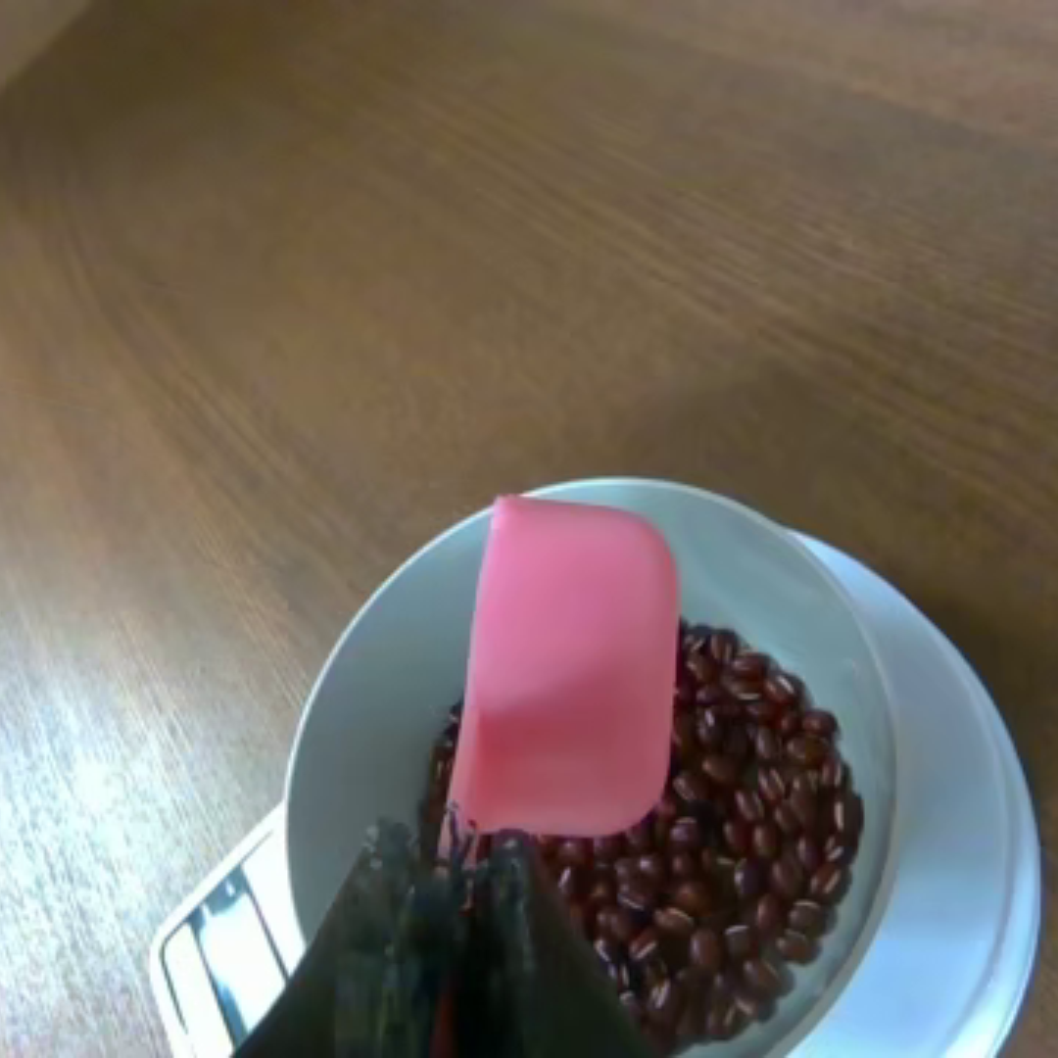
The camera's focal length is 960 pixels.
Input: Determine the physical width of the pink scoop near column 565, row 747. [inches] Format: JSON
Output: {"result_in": 0.8}
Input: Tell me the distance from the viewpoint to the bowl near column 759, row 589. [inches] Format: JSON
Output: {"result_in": 7.7}
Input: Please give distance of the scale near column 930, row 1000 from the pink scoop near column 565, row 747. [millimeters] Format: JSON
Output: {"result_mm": 124}
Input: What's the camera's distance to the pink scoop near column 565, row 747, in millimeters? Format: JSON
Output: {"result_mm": 97}
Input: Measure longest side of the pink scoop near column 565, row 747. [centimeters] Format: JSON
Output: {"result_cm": 3.5}
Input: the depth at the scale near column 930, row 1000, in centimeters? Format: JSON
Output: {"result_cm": 17.3}
